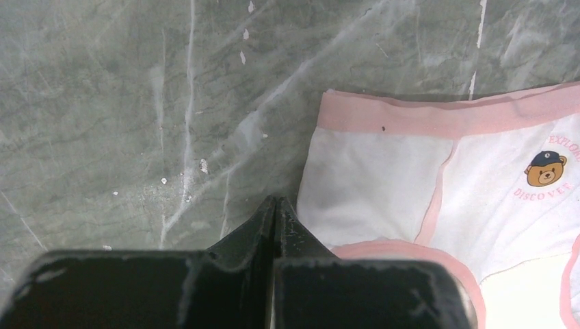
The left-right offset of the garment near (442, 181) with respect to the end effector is nine centimetres to the right.
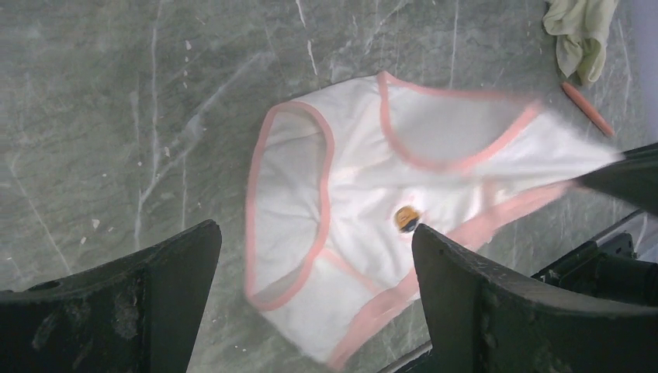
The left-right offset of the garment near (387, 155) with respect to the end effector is six centimetres to the right.
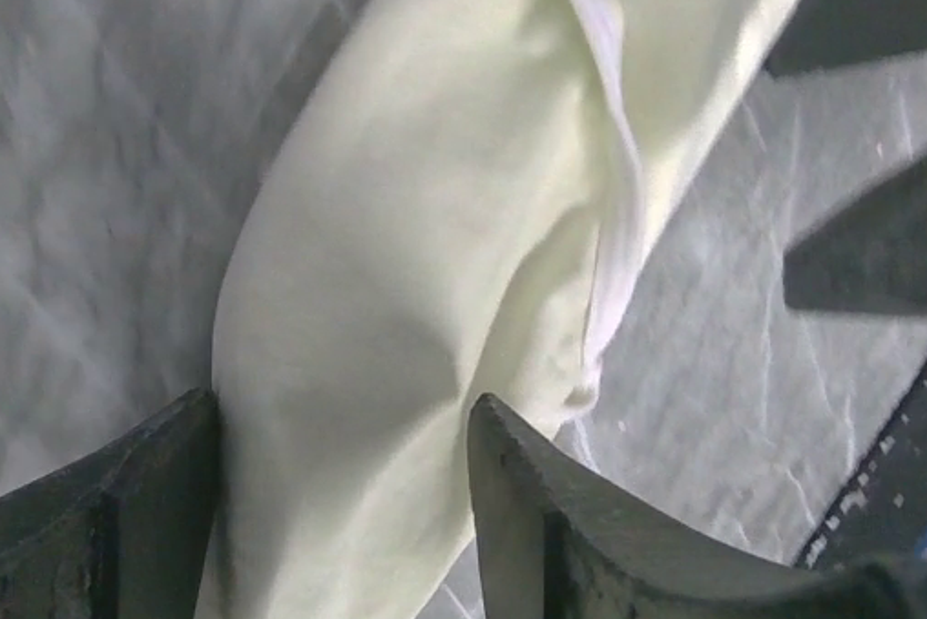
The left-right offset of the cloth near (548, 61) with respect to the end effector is four centimetres to the right.
